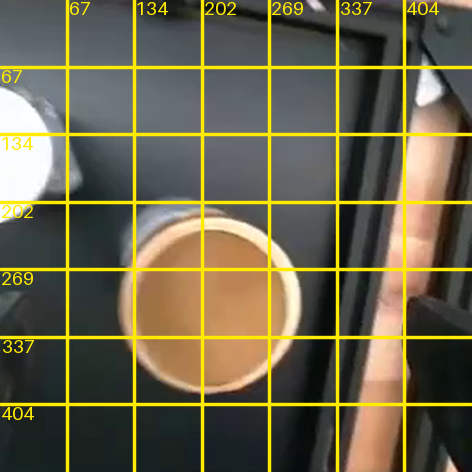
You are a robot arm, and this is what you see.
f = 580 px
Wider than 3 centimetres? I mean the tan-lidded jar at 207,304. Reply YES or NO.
YES

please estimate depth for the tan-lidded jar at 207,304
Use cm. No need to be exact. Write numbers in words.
nineteen centimetres

